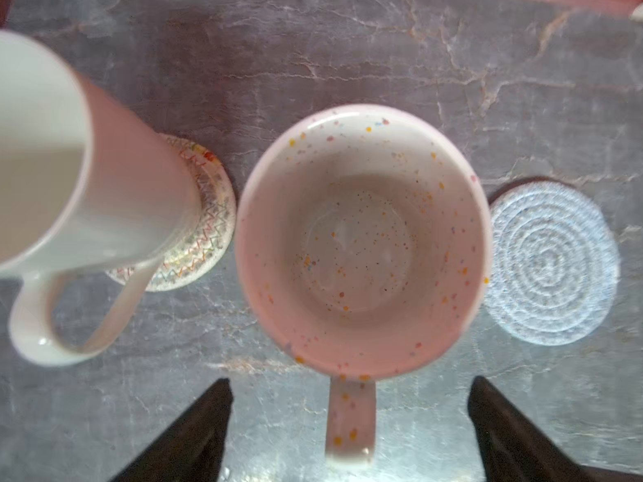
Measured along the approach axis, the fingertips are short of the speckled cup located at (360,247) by 10.2 centimetres.
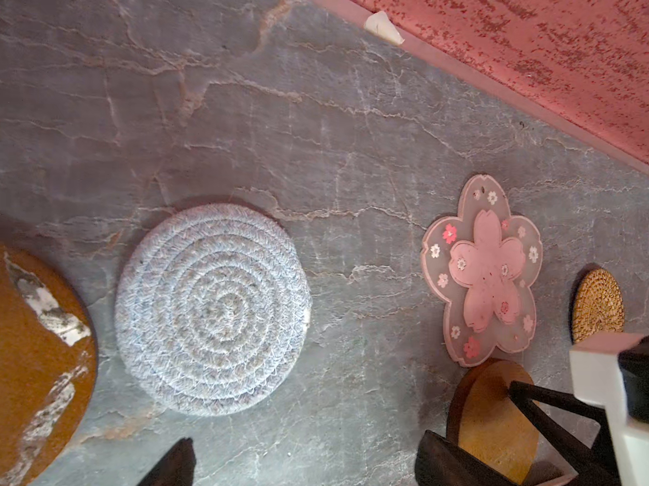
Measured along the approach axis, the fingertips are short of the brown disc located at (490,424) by 11.6 centimetres.
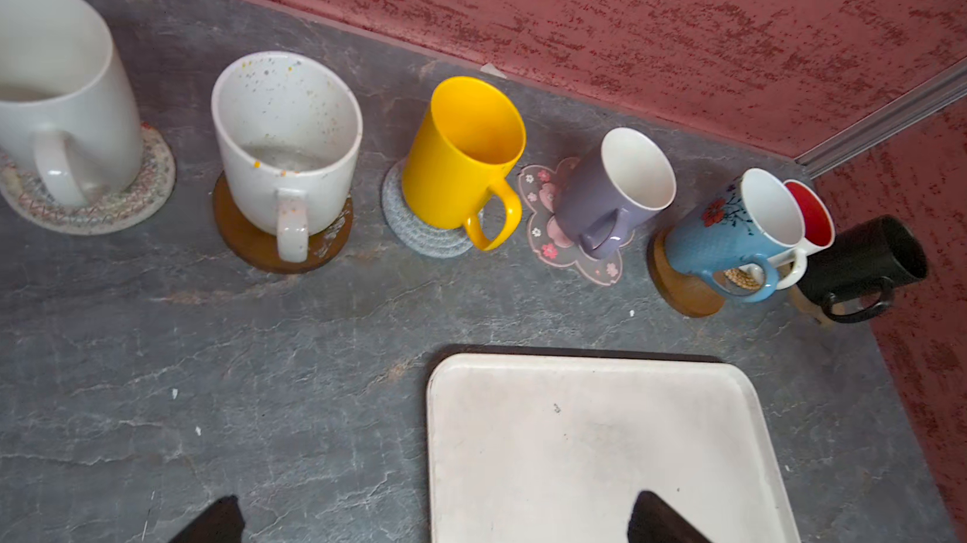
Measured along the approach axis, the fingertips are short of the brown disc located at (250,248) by 22.6 centimetres.
